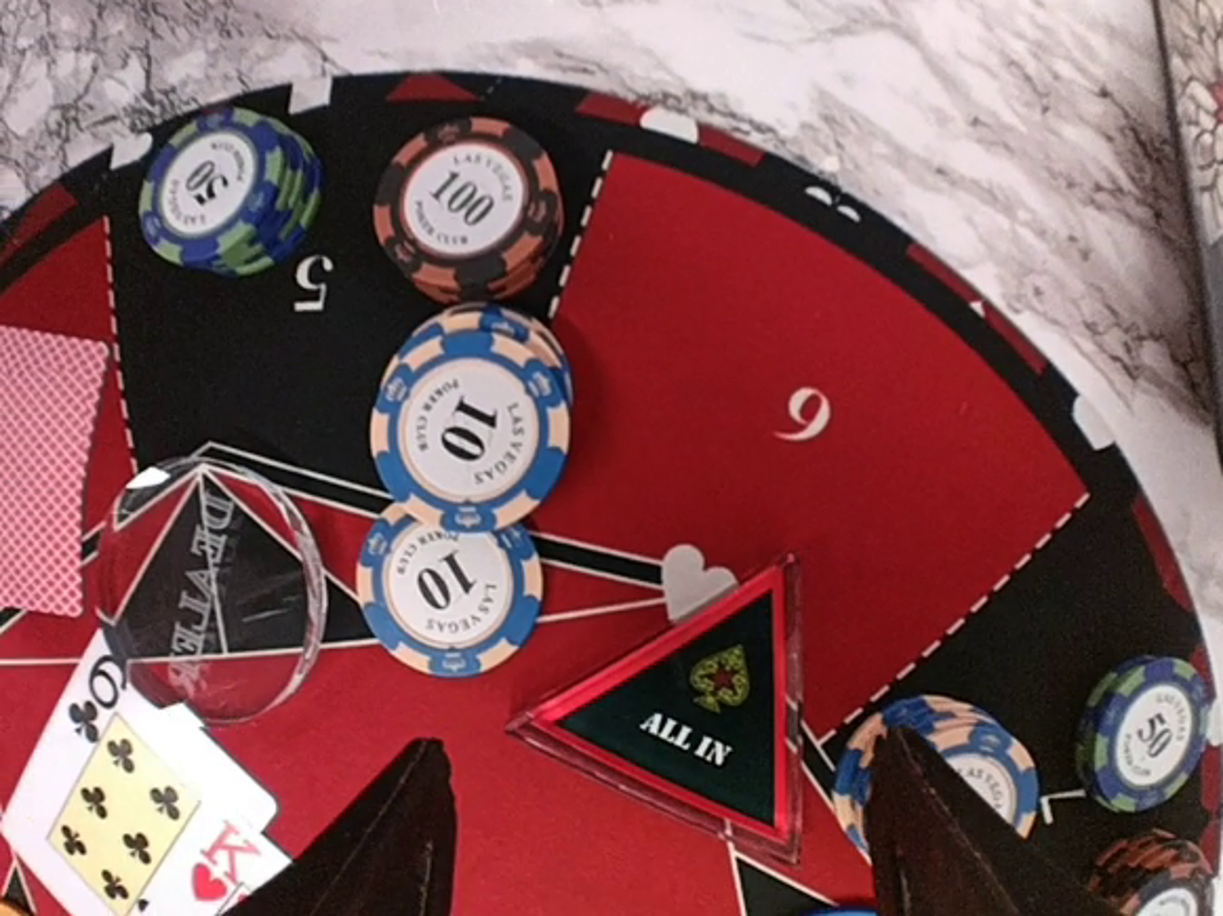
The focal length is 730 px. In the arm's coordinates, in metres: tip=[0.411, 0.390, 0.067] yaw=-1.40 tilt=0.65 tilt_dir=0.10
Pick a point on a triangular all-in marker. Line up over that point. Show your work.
Triangular all-in marker: at (685, 723)
Going straight down, the gripper lands at: (650, 705)
Offset right in the image ≈ 0.006 m
Offset up in the image ≈ -0.004 m
Image right, in the arm's axes = (cos(yaw), sin(yaw)) = (cos(-1.40), sin(-1.40)) = (0.170, -0.985)
Image up, in the arm's axes = (-sin(yaw), cos(yaw)) = (0.985, 0.170)
Move = offset right × image right + offset up × image up = 0.006 × (0.170, -0.985) + (-0.004) × (0.985, 0.170) = (-0.003, -0.007) m
New position = tip + move = (0.411, 0.390) + (-0.003, -0.007) = (0.408, 0.383) m
Length of the move = √((-0.003)² + (-0.007)²) = 0.008 m
Already lined up (within 0.02 m)? 0.008 < 0.02, so yes
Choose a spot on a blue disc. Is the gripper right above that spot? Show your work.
Blue disc: at (451, 603)
Going straight down, the gripper lands at: (650, 705)
Offset right in the image ≈ -0.041 m
Offset up in the image ≈ 0.021 m
Image right, in the arm's axes = (cos(yaw), sin(yaw)) = (cos(-1.40), sin(-1.40)) = (0.170, -0.985)
Image up, in the arm's axes = (-sin(yaw), cos(yaw)) = (0.985, 0.170)
Move = offset right × image right + offset up × image up = -0.041 × (0.170, -0.985) + 0.021 × (0.985, 0.170) = (0.014, 0.044) m
New position = tip + move = (0.411, 0.390) + (0.014, 0.044) = (0.425, 0.434) m
Length of the move = √(0.014² + 0.044²) = 0.046 m
Lined up (within 0.02 m)? 0.046 ≥ 0.02, so no
